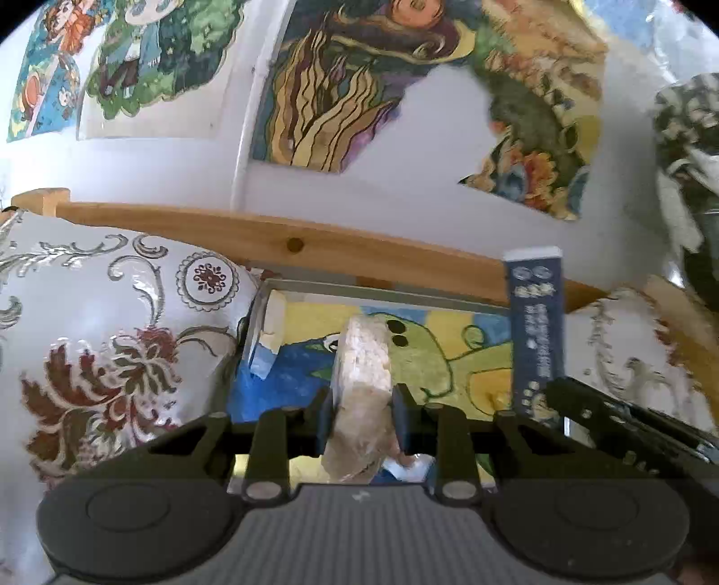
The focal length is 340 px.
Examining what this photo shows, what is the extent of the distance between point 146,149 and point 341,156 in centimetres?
28.4

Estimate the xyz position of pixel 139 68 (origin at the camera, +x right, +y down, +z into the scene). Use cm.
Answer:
(-32.4, -35.4, 30.0)

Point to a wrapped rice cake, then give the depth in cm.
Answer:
(364, 355), 15.6 cm

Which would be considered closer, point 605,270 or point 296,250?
point 296,250

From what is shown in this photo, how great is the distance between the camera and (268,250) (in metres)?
0.384

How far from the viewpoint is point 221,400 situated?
259 millimetres

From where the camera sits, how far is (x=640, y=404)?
27.7 cm

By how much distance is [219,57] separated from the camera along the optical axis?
320 millimetres

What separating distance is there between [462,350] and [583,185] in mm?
371

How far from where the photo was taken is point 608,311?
370 mm

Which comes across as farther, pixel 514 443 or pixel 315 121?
pixel 315 121

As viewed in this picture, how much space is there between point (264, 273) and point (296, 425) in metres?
0.319

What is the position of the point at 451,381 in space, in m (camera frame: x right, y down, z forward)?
(0.098, 0.076, 0.355)

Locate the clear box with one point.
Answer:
(386, 295)

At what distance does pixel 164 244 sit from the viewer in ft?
0.972

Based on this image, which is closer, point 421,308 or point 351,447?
point 351,447

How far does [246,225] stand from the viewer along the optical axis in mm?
369

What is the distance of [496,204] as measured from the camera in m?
0.457

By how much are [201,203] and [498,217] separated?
43.4cm
